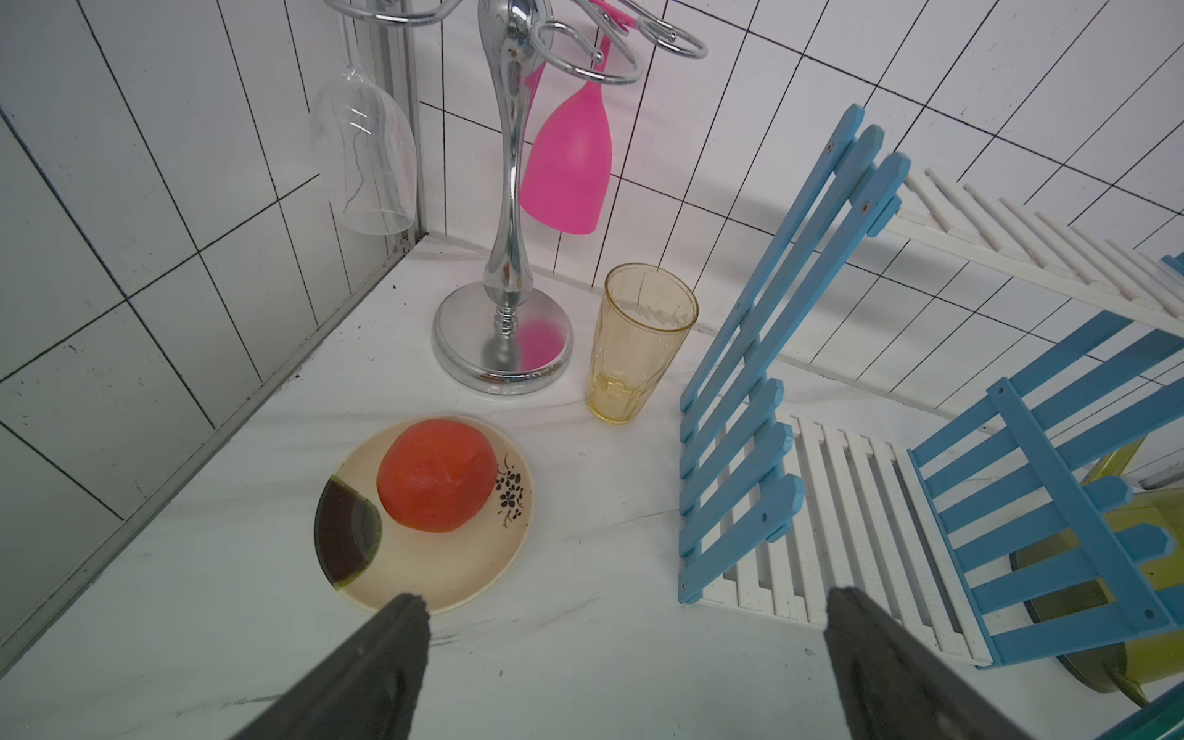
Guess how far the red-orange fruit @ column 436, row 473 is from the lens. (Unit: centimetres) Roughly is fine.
28
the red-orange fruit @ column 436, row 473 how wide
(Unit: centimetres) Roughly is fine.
8
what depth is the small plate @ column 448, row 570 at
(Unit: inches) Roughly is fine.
12
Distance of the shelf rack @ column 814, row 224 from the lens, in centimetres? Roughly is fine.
28
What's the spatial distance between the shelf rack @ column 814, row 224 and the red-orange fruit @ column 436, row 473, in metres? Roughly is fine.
0.30
